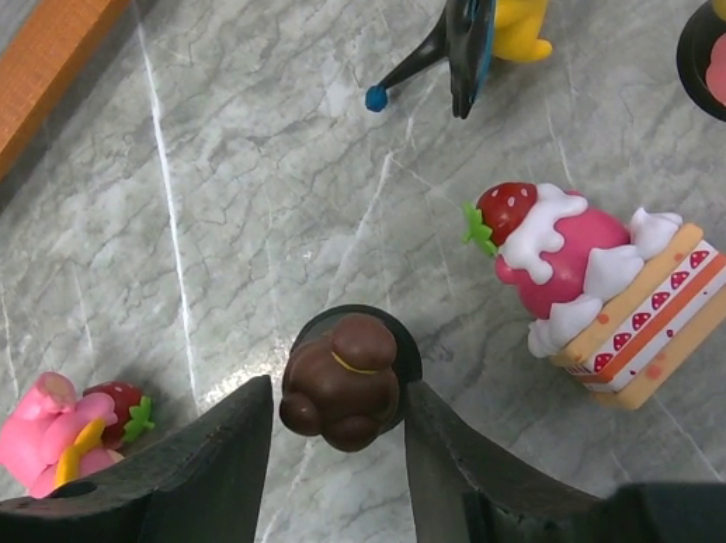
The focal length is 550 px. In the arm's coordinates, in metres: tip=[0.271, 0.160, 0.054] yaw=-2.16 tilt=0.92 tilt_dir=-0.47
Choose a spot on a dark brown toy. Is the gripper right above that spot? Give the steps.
Dark brown toy: pixel (354, 358)
Going straight down, the gripper lands at: (335, 395)
Gap right in the image ≈ 0.009 m
Gap up in the image ≈ 0.011 m
Image right, in the arm's axes = (cos(yaw), sin(yaw)) = (cos(-2.16), sin(-2.16)) = (-0.556, -0.831)
Image up, in the arm's axes = (-sin(yaw), cos(yaw)) = (0.831, -0.556)
Move = gap right × image right + gap up × image up = 0.009 × (-0.556, -0.831) + 0.011 × (0.831, -0.556) = (0.004, -0.014) m
Target = tip + move = (0.271, 0.160) + (0.004, -0.014) = (0.275, 0.146) m
Distance to move = √(0.004² + (-0.014)²) = 0.015 m
Lined up (within 0.02 m)? 0.015 < 0.02, so yes
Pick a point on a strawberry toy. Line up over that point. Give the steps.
Strawberry toy: pixel (134, 406)
Going straight down, the gripper lands at: (335, 395)
Gap right in the image ≈ -0.078 m
Gap up in the image ≈ -0.008 m
Image right, in the arm's axes = (cos(yaw), sin(yaw)) = (cos(-2.16), sin(-2.16)) = (-0.556, -0.831)
Image up, in the arm's axes = (-sin(yaw), cos(yaw)) = (0.831, -0.556)
Move = gap right × image right + gap up × image up = -0.078 × (-0.556, -0.831) + (-0.008) × (0.831, -0.556) = (0.037, 0.069) m
Target = tip + move = (0.271, 0.160) + (0.037, 0.069) = (0.308, 0.229) m
Distance to move = √(0.037² + 0.069²) = 0.078 m
Lined up to begin with (within 0.02 m)? 0.078 ≥ 0.02, so no
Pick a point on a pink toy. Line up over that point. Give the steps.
Pink toy: pixel (49, 420)
Going straight down, the gripper lands at: (335, 395)
Gap right in the image ≈ -0.093 m
Gap up in the image ≈ -0.010 m
Image right, in the arm's axes = (cos(yaw), sin(yaw)) = (cos(-2.16), sin(-2.16)) = (-0.556, -0.831)
Image up, in the arm's axes = (-sin(yaw), cos(yaw)) = (0.831, -0.556)
Move = gap right × image right + gap up × image up = -0.093 × (-0.556, -0.831) + (-0.010) × (0.831, -0.556) = (0.043, 0.083) m
Target = tip + move = (0.271, 0.160) + (0.043, 0.083) = (0.314, 0.243) m
Distance to move = √(0.043² + 0.083²) = 0.093 m
Lined up to begin with (within 0.02 m)? 0.093 ≥ 0.02, so no
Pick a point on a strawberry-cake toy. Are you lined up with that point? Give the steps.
Strawberry-cake toy: pixel (622, 298)
Going straight down, the gripper lands at: (335, 395)
Gap right in the image ≈ 0.077 m
Gap up in the image ≈ 0.026 m
Image right, in the arm's axes = (cos(yaw), sin(yaw)) = (cos(-2.16), sin(-2.16)) = (-0.556, -0.831)
Image up, in the arm's axes = (-sin(yaw), cos(yaw)) = (0.831, -0.556)
Move = gap right × image right + gap up × image up = 0.077 × (-0.556, -0.831) + 0.026 × (0.831, -0.556) = (-0.021, -0.078) m
Target = tip + move = (0.271, 0.160) + (-0.021, -0.078) = (0.250, 0.082) m
Distance to move = √((-0.021)² + (-0.078)²) = 0.081 m
Lined up (within 0.02 m)? 0.081 ≥ 0.02, so no
